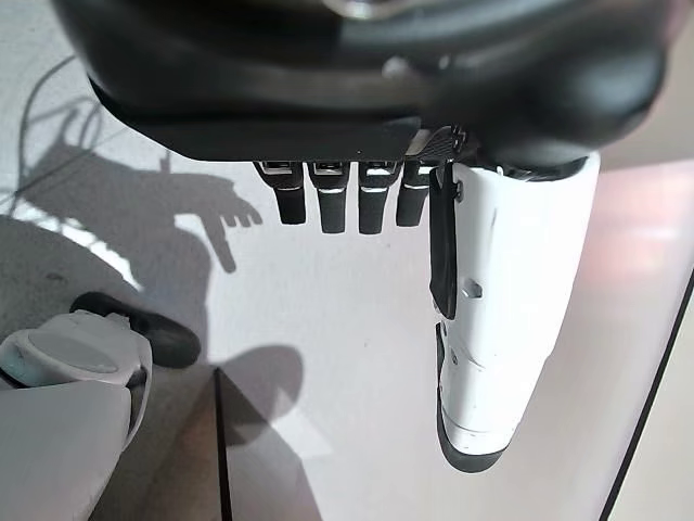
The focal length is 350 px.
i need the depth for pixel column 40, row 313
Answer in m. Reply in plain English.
From the lens, pixel column 40, row 313 is about 0.479m away.
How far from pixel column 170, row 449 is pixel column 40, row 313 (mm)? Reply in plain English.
In the real scene, pixel column 40, row 313 and pixel column 170, row 449 are separated by 293mm, point to point.
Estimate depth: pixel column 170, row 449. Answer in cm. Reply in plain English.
The depth of pixel column 170, row 449 is 58.2cm.
